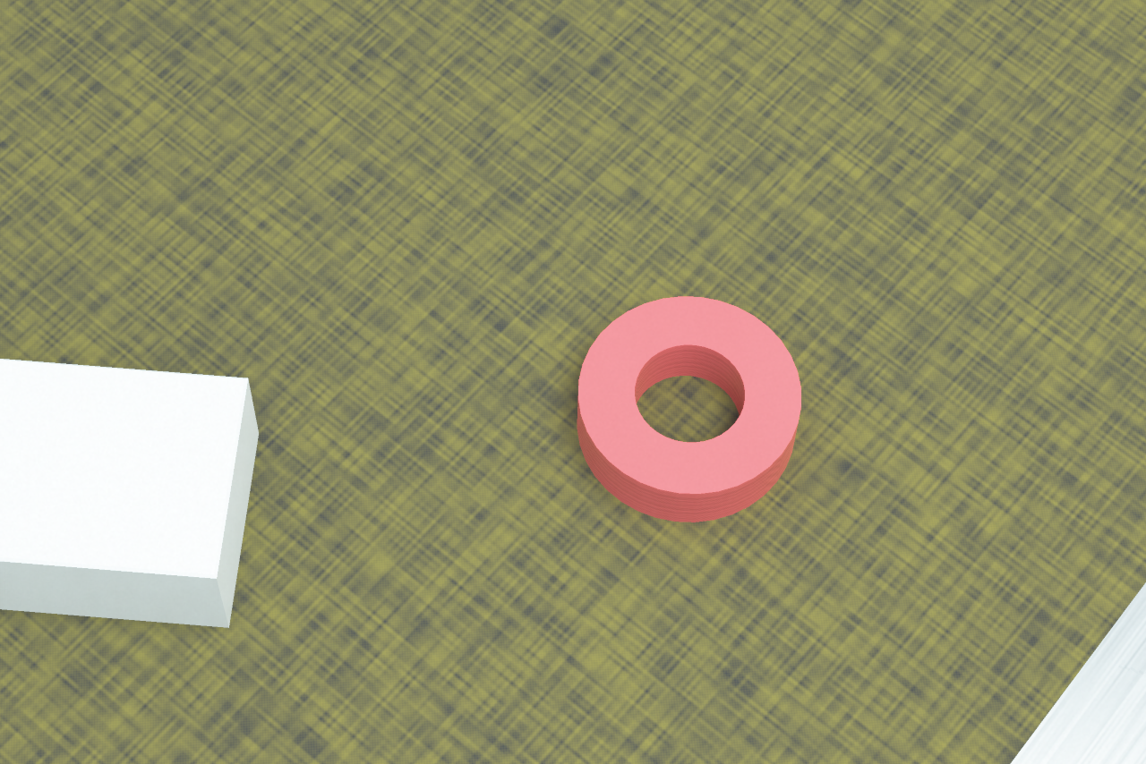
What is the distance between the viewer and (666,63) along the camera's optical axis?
83.7 cm

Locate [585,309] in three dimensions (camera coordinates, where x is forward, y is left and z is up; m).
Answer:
(0.794, -0.004, 0.022)

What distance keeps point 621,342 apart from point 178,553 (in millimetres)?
145

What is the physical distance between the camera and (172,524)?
0.719 m

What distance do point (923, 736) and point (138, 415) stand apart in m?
0.237

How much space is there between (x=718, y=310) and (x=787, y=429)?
43mm

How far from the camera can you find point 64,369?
2.431ft

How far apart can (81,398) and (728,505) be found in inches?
7.32

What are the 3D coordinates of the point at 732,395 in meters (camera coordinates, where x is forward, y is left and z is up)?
(0.778, -0.047, -0.004)

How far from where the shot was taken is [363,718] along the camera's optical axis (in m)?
0.731

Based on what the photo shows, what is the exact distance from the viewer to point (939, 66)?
33.02 inches

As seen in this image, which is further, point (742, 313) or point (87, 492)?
point (742, 313)

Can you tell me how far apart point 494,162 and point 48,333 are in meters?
0.147

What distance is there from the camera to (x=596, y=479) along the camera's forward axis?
0.767 metres

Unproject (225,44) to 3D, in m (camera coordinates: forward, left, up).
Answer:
(0.838, 0.111, 0.108)

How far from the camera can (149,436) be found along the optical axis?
73.1 cm

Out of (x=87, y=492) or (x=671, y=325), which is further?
(x=671, y=325)

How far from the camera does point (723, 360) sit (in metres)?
0.768

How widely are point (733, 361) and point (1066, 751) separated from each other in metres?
0.146

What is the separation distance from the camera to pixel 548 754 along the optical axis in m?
0.727
